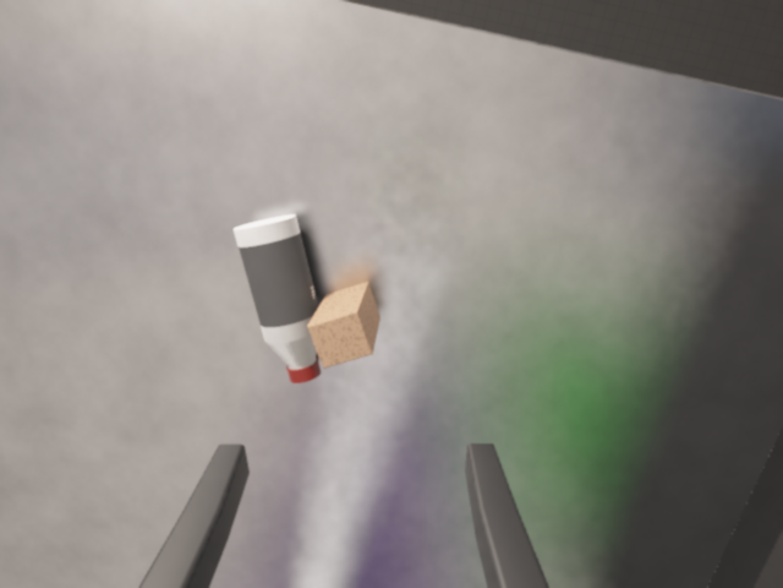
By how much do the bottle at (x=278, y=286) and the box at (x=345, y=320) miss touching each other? 0.005 m
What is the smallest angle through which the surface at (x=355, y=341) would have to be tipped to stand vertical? 90 degrees
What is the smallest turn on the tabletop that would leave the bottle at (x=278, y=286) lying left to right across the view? 78 degrees
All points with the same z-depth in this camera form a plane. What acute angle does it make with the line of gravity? 74 degrees
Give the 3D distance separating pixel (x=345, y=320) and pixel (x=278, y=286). 0.075 m
